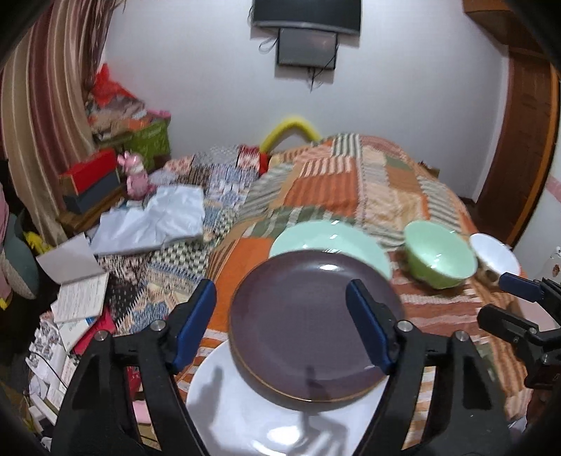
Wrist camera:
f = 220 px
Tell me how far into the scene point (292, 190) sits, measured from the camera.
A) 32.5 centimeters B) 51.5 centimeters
B)
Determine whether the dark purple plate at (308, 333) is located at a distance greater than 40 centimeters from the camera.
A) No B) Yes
A)
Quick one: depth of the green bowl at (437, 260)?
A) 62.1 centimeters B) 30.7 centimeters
B)
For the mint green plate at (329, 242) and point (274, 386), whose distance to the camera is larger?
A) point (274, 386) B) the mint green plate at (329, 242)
B)
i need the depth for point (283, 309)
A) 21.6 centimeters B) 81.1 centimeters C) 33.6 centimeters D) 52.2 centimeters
A)
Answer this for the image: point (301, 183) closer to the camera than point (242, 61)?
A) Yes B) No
A)
